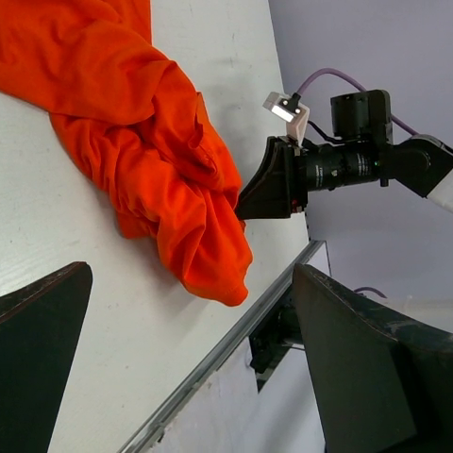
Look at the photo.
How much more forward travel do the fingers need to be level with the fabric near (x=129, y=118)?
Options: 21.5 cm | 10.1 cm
21.5 cm
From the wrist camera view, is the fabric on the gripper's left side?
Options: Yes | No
Yes
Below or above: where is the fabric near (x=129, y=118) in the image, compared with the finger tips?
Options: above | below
above
